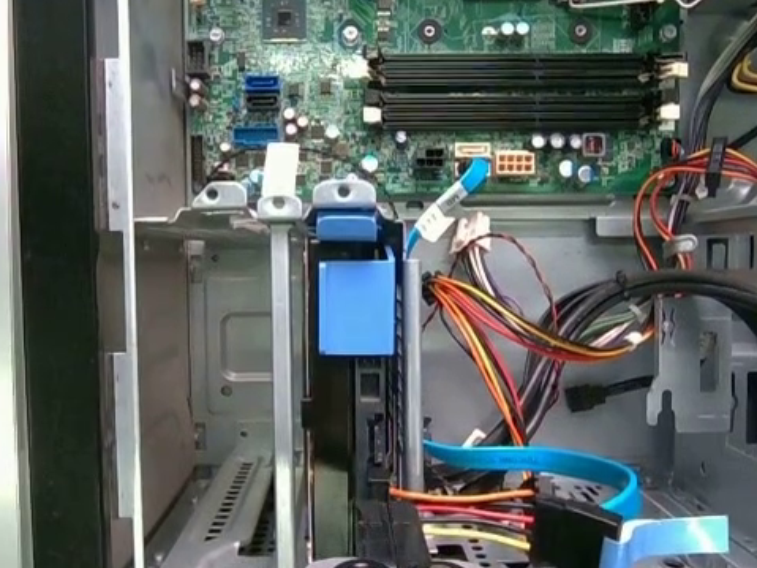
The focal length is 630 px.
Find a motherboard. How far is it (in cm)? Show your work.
Location: (403, 40)
Edges: (188, 50), (677, 50)
Size in pixels = 677 − 188 = 489 px
Real size ≈ 24.5 cm
Depth = focal length × real size / size in pixels = 630 × 24.5 / 489 = 31.6 cm
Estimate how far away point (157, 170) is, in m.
0.271
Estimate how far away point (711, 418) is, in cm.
27.7
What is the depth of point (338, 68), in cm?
31.3
